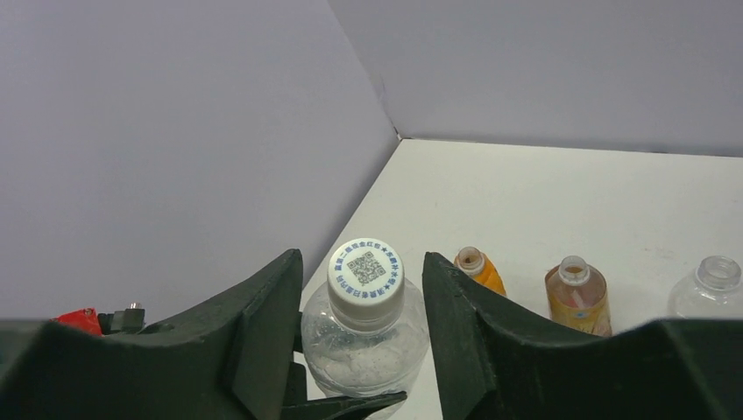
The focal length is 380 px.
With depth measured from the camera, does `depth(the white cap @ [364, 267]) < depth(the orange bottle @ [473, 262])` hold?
yes
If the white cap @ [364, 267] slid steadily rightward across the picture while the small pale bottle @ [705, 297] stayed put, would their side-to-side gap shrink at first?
yes
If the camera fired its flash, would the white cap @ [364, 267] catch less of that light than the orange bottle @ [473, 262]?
no
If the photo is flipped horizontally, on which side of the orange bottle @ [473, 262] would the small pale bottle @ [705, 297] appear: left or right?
left
